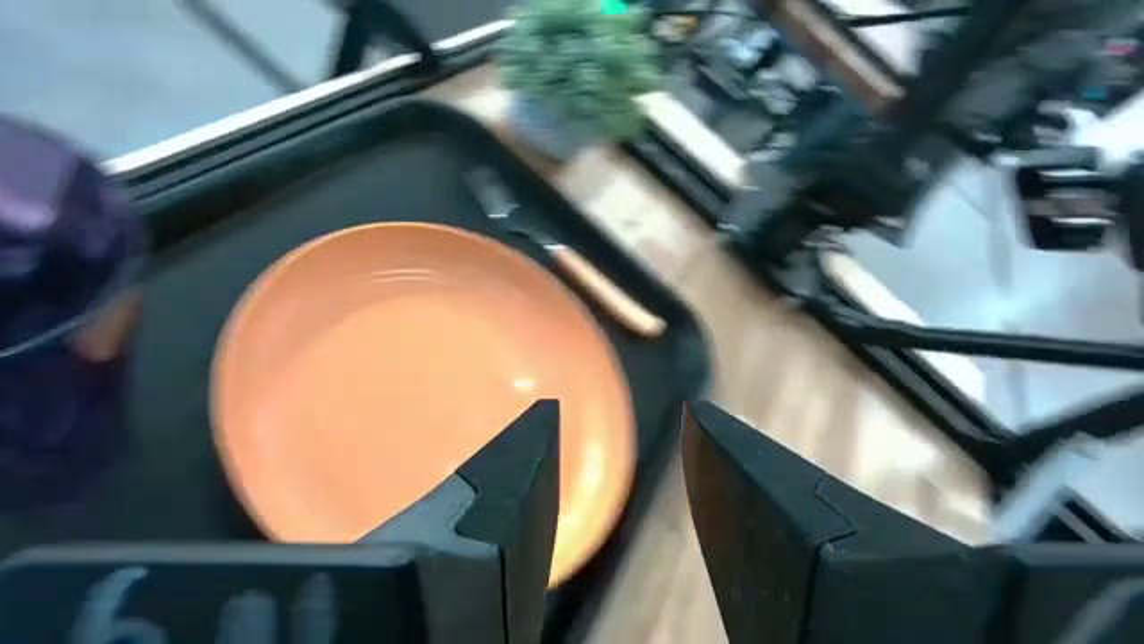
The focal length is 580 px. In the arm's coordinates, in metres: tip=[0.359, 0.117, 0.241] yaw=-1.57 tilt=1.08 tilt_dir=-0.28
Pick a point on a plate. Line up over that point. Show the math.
Plate: pixel (413, 387)
Where the gripper would land: (367, 640)
Error right in the picture ≈ -0.003 m
Error up in the picture ≈ 0.144 m
Picture right, in the arm's axes = (cos(yaw), sin(yaw)) = (cos(-1.57), sin(-1.57)) = (0.001, -1.000)
Picture up, in the arm's axes = (-sin(yaw), cos(yaw)) = (1.000, 0.001)
Move = error right · picture right + error up · picture up = -0.003 · (0.001, -1.000) + 0.144 · (1.000, 0.001) = (0.144, 0.003) m
New position = tip + move = (0.359, 0.117) + (0.144, 0.003) = (0.503, 0.120) m
Distance to move = √(0.144² + 0.003²) = 0.144 m
Already lined up (within 0.02 m)? 0.144 ≥ 0.02, so no
